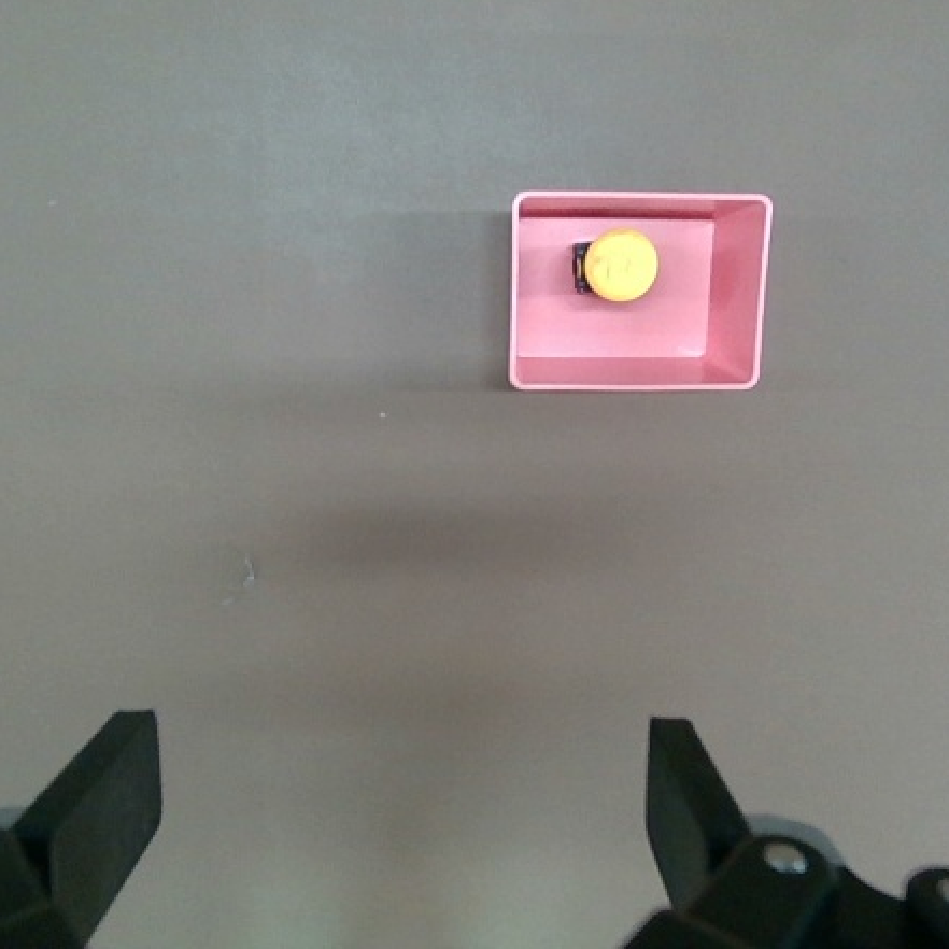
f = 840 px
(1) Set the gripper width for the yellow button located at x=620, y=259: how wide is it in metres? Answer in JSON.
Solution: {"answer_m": 0.039}
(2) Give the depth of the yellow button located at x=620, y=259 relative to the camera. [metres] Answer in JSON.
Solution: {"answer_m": 0.444}
